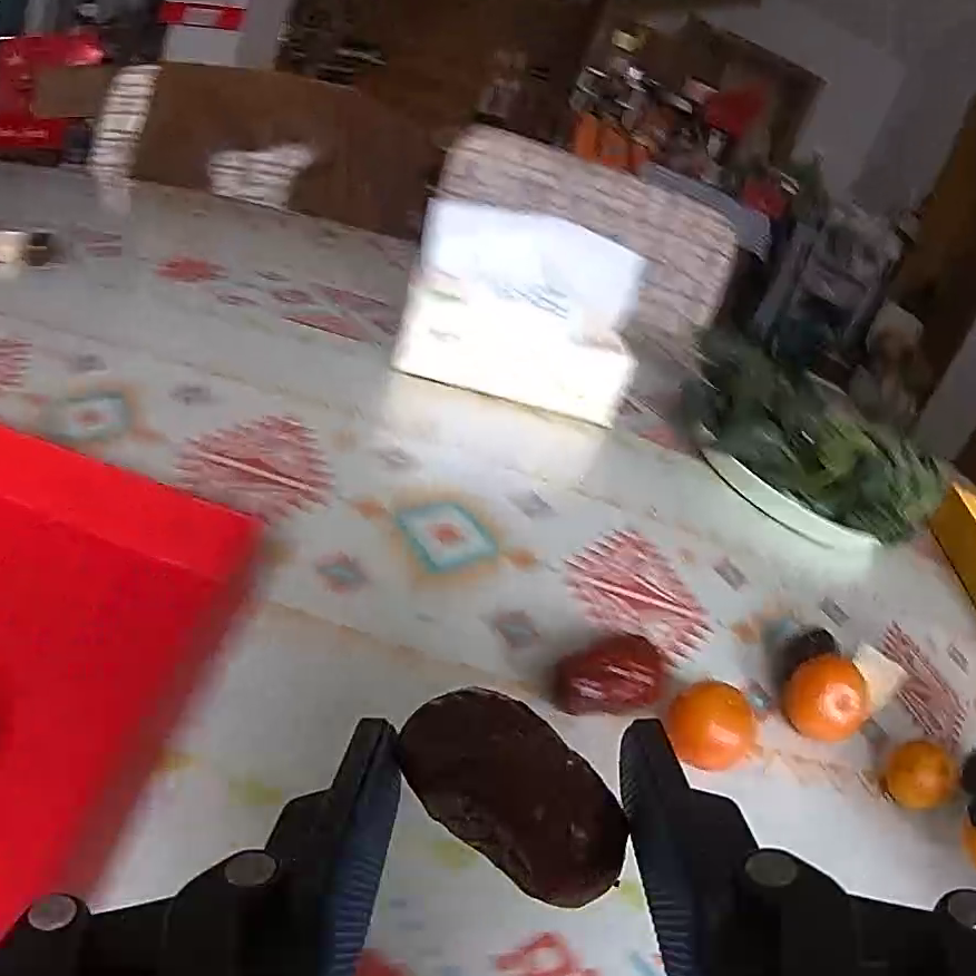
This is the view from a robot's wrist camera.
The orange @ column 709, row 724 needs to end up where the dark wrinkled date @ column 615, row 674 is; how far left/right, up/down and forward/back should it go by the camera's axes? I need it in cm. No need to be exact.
3 to the left, 2 up and 0 forward
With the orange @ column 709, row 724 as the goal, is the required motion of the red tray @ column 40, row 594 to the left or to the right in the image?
right
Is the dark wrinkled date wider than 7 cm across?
No
